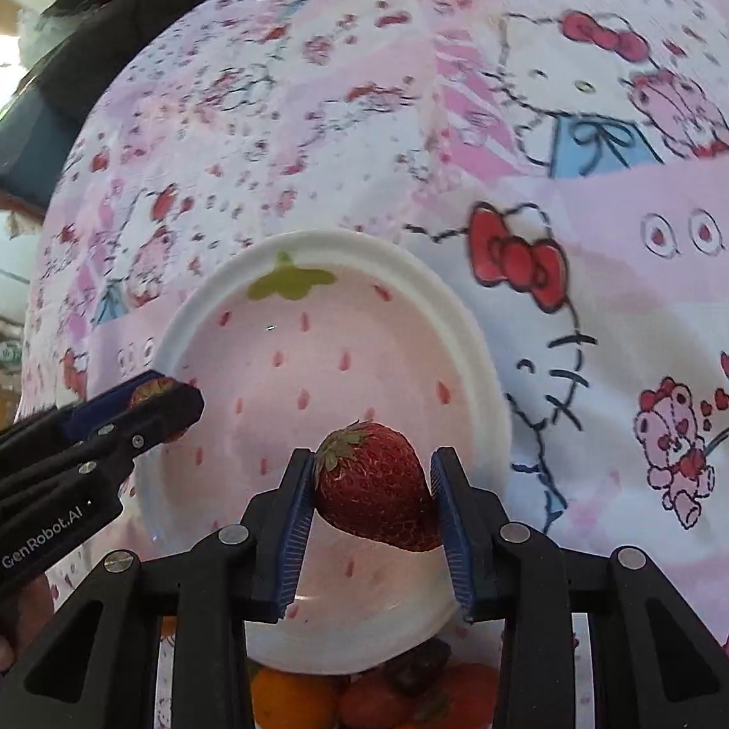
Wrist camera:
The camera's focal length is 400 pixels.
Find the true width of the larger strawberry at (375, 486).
~3.1cm
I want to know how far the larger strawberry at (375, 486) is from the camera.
~10.0cm
